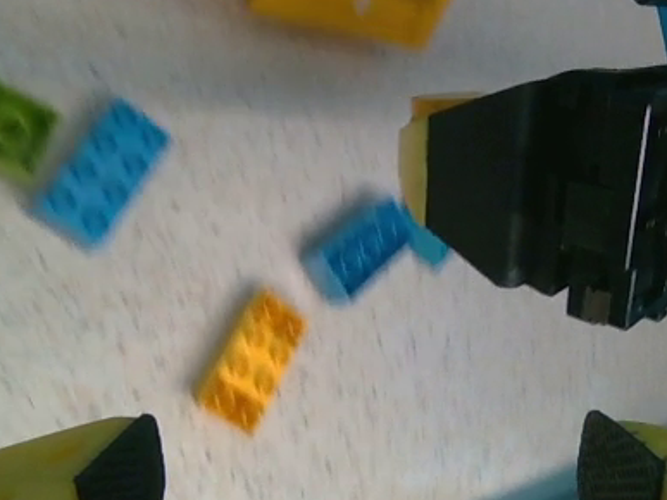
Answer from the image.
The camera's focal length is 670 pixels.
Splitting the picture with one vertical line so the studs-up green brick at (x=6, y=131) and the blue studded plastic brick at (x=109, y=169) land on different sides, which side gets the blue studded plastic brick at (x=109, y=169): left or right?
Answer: right
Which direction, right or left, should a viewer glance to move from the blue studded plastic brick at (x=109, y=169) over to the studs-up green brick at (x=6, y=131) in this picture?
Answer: left
